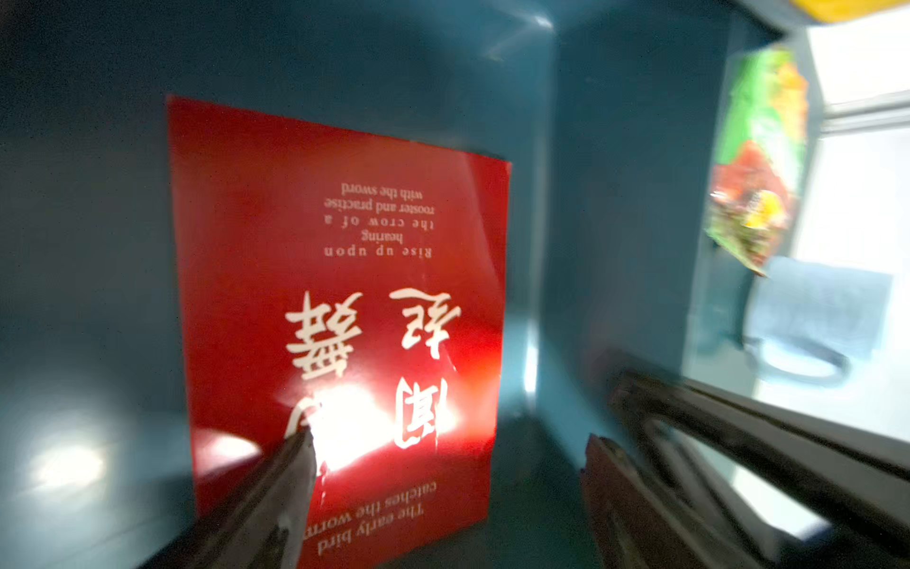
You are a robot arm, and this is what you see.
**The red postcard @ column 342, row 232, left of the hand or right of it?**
Left.

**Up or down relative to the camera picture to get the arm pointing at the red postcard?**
Up.

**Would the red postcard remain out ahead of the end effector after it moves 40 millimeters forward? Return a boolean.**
False

